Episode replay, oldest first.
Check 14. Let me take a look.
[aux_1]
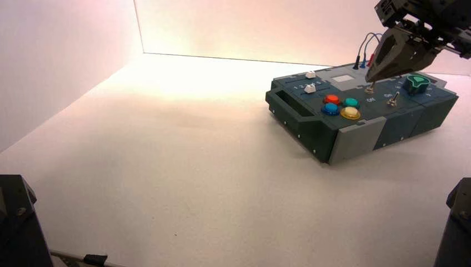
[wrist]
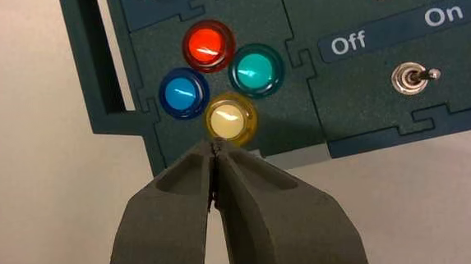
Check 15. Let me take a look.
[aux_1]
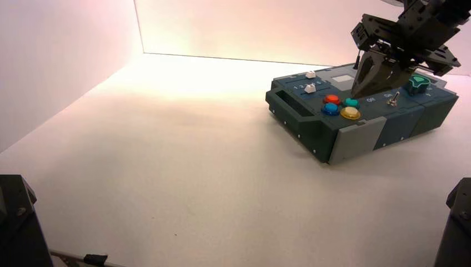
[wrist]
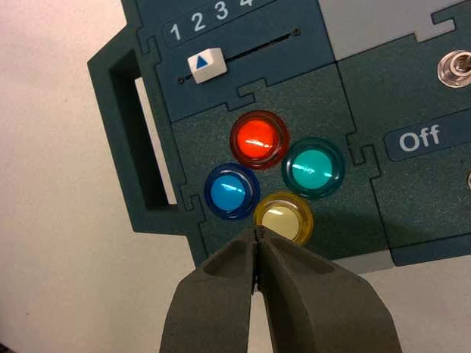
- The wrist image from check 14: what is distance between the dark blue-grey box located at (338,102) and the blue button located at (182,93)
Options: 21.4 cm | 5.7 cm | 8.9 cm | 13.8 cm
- 8.9 cm
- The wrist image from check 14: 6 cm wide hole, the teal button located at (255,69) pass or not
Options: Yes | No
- Yes
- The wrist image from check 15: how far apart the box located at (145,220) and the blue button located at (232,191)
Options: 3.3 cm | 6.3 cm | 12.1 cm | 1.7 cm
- 6.3 cm
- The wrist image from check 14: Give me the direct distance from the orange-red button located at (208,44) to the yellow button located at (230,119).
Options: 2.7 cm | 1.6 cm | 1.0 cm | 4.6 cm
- 4.6 cm
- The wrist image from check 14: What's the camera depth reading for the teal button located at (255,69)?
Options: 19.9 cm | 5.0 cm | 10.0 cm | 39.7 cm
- 19.9 cm
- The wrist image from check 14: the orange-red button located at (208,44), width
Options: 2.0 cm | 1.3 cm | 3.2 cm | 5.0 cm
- 3.2 cm
